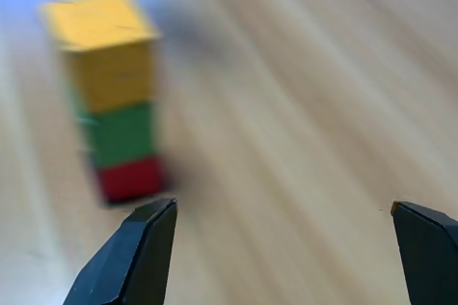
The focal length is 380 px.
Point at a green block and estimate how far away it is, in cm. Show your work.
Pixel: (118, 136)
Endpoints: (85, 138), (151, 133)
Size in the image = sqrt((151 - 85)^2 + (138 - 133)^2) = 66 px
Physical size ≈ 3.6 cm
Depth = focal length * physical size / size in the image = 380 * 3.6 / 66 = 20.7 cm
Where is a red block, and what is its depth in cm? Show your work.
Pixel: (137, 180)
Endpoints: (100, 187), (162, 173)
Size in the image = sqrt((162 - 100)^2 + (187 - 173)^2) = 64 px
Physical size ≈ 3.9 cm
Depth = focal length * physical size / size in the image = 380 * 3.9 / 64 = 23.2 cm
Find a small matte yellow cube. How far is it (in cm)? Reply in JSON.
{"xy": [105, 38], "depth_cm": 17.2}
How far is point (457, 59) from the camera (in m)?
0.430
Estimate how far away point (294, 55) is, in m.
0.387
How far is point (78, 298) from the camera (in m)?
0.078
